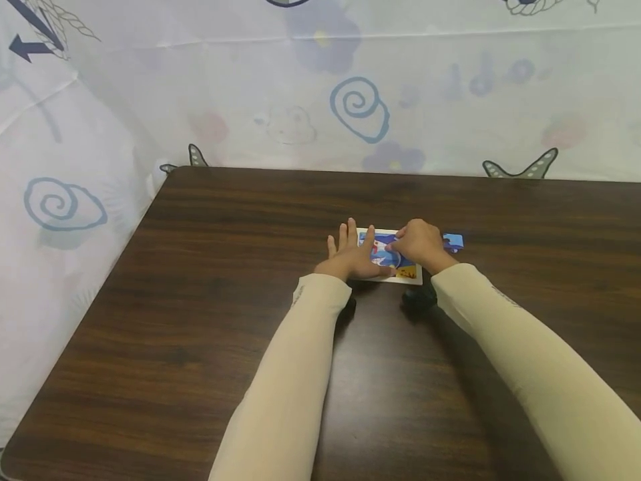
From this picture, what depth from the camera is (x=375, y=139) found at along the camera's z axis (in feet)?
1.96

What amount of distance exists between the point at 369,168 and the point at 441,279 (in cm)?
34.4

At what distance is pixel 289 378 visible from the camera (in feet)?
0.89

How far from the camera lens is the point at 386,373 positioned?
0.42 metres

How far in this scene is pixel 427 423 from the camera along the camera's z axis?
0.39 meters

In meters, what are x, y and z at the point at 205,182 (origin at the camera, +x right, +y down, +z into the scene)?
(-0.246, -0.138, 0.677)

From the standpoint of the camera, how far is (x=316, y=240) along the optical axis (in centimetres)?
55.6

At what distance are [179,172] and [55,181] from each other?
280 mm

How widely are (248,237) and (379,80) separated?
35.6 cm

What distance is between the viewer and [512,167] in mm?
624

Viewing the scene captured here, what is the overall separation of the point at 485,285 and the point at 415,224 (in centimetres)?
13.9

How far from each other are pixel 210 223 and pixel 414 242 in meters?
0.37

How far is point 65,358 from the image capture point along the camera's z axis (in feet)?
1.47

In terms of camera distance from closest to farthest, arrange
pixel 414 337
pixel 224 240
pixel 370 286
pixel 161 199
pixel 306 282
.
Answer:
1. pixel 306 282
2. pixel 414 337
3. pixel 370 286
4. pixel 224 240
5. pixel 161 199

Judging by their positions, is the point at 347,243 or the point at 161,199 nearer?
the point at 347,243

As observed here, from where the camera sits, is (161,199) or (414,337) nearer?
(414,337)

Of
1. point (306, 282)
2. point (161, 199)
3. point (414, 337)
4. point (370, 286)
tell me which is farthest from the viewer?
point (161, 199)

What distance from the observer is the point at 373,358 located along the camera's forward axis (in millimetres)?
437

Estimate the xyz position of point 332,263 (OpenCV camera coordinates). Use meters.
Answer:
(0.016, 0.034, 0.433)

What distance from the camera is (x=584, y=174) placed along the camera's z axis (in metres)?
0.61

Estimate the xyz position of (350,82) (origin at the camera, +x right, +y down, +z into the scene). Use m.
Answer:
(0.047, -0.279, 0.516)

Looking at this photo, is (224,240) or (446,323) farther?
(224,240)

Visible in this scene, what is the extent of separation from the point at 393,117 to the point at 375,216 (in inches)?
7.42
